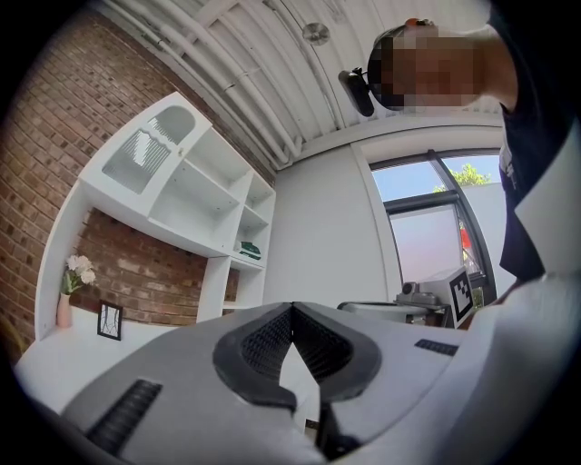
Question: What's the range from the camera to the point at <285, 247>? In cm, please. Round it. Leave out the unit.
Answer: 127

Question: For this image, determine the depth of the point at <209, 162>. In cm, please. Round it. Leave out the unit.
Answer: 84

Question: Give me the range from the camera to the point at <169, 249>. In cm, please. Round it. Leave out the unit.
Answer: 64

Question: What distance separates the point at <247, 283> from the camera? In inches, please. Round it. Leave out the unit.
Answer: 35

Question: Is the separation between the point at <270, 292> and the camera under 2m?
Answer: Yes

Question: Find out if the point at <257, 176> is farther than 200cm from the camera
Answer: No

